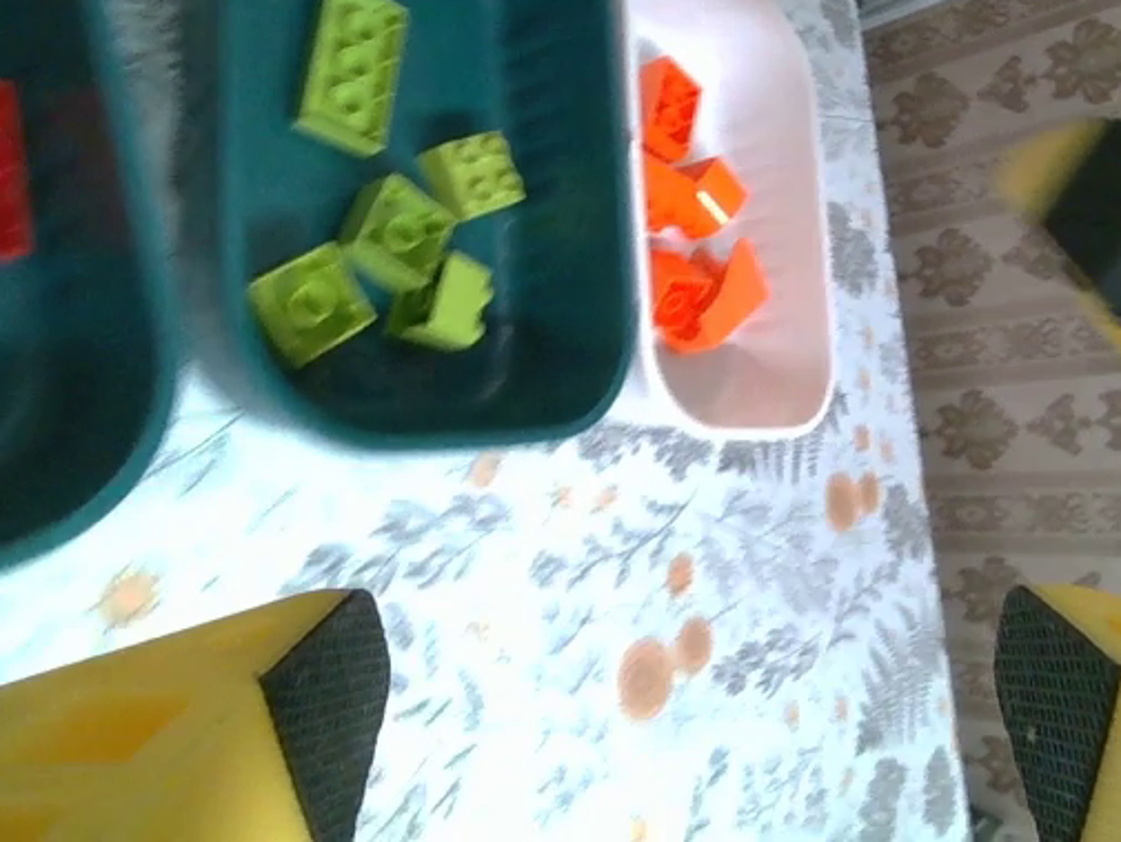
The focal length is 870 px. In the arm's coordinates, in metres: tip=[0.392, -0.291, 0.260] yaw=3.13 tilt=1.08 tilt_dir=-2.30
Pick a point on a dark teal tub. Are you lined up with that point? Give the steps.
Dark teal tub: pixel (67, 365)
Where the gripper would land if it went straight down: (21, 588)
Offset right in the picture ≈ -0.004 m
Offset up in the picture ≈ 0.061 m
Picture right, in the arm's axes = (cos(yaw), sin(yaw)) = (cos(3.13), sin(3.13)) = (-1.000, 0.012)
Picture up, in the arm's axes = (-sin(yaw), cos(yaw)) = (-0.012, -1.000)
Move = offset right * picture right + offset up * picture up = -0.004 * (-1.000, 0.012) + 0.061 * (-0.012, -1.000) = (0.003, -0.061) m
Goal = tip + move = (0.392, -0.291) + (0.003, -0.061) = (0.395, -0.352) m
Distance to move = sqrt(0.003^2 + (-0.061)^2) = 0.061 m
Lined up (within 0.02 m)? 0.061 >= 0.02, so no
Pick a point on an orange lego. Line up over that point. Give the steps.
Orange lego: pixel (669, 92)
Where the gripper would land if it went straight down: (21, 588)
Offset right in the picture ≈ 0.245 m
Offset up in the picture ≈ 0.250 m
Picture right, in the arm's axes = (cos(yaw), sin(yaw)) = (cos(3.13), sin(3.13)) = (-1.000, 0.012)
Picture up, in the arm's axes = (-sin(yaw), cos(yaw)) = (-0.012, -1.000)
Move = offset right * picture right + offset up * picture up = 0.245 * (-1.000, 0.012) + 0.250 * (-0.012, -1.000) = (-0.248, -0.247) m
Goal = tip + move = (0.392, -0.291) + (-0.248, -0.247) = (0.144, -0.538) m
Distance to move = sqrt((-0.248)^2 + (-0.247)^2) = 0.350 m
Lined up before the move (within 0.02 m)? 0.350 >= 0.02, so no
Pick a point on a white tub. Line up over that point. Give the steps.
White tub: pixel (758, 387)
Where the gripper would land if it went straight down: (21, 588)
Offset right in the picture ≈ 0.327 m
Offset up in the picture ≈ 0.100 m
Picture right, in the arm's axes = (cos(yaw), sin(yaw)) = (cos(3.13), sin(3.13)) = (-1.000, 0.012)
Picture up, in the arm's axes = (-sin(yaw), cos(yaw)) = (-0.012, -1.000)
Move = offset right * picture right + offset up * picture up = 0.327 * (-1.000, 0.012) + 0.100 * (-0.012, -1.000) = (-0.328, -0.096) m
Goal = tip + move = (0.392, -0.291) + (-0.328, -0.096) = (0.064, -0.387) m
Distance to move = sqrt((-0.328)^2 + (-0.096)^2) = 0.342 m
Lined up before the move (within 0.02 m)? 0.342 >= 0.02, so no
